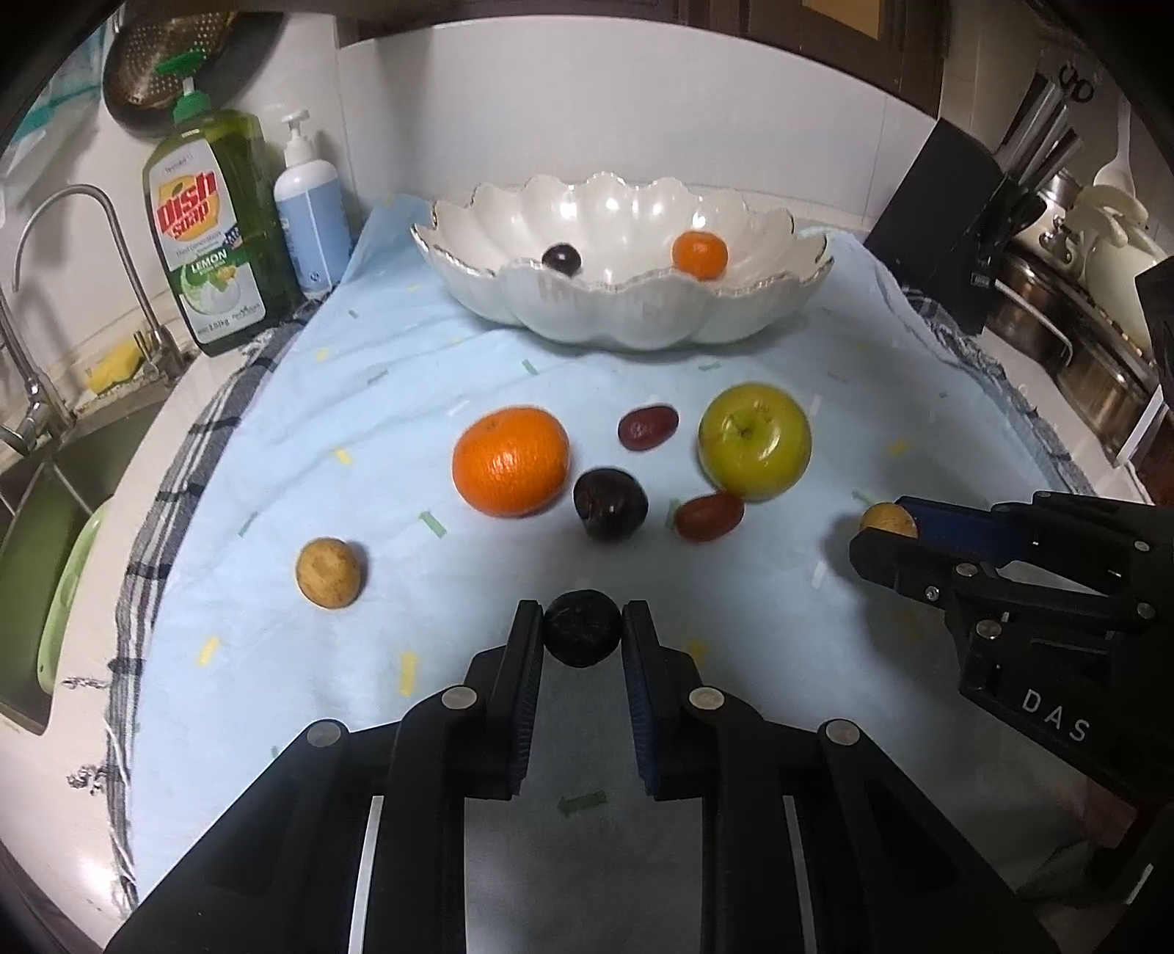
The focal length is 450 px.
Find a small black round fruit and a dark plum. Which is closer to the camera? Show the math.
Small black round fruit: at (582, 628), depth ≈ 11.2 cm
Dark plum: at (610, 505), depth ≈ 16.1 cm
Depths: 11.2 < 16.1
Closer to the camera: small black round fruit
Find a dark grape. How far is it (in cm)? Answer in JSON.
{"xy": [561, 258], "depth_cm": 30.0}
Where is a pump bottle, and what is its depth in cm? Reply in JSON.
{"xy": [312, 212], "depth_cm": 26.7}
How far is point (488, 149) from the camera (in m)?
0.320
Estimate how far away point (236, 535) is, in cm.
16.5
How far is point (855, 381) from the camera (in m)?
0.245
